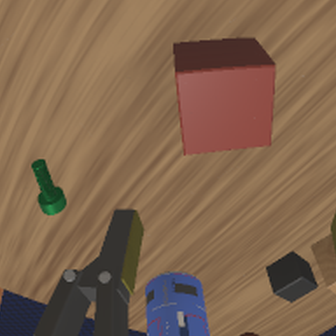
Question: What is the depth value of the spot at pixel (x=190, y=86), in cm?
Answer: 14.4 cm

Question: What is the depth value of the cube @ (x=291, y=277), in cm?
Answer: 27.2 cm

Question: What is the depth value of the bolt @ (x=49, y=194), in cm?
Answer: 21.8 cm

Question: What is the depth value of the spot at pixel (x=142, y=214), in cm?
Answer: 25.1 cm

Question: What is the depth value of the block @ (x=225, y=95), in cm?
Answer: 14.7 cm

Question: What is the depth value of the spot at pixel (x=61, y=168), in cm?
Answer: 22.3 cm

